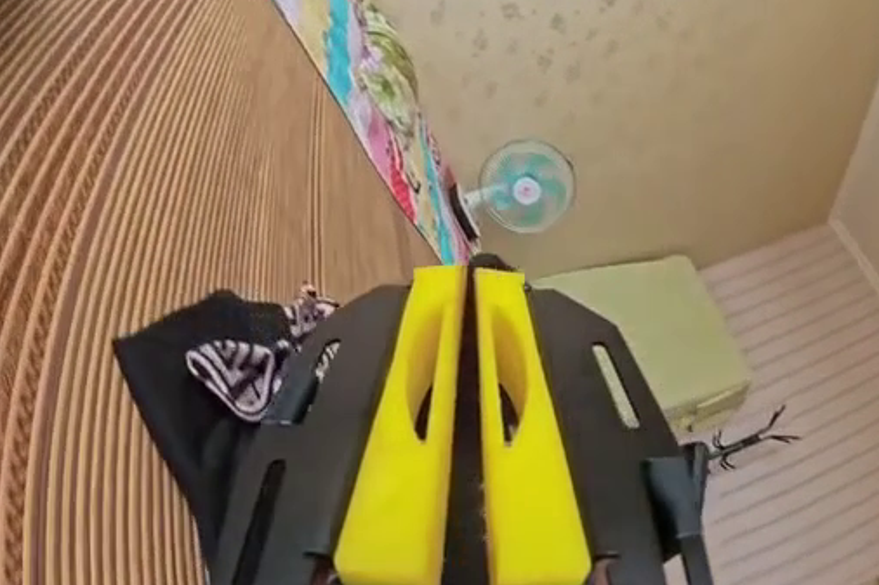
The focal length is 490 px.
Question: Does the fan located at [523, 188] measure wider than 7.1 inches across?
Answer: yes

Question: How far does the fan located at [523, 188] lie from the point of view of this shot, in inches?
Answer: roughly 79.4 inches

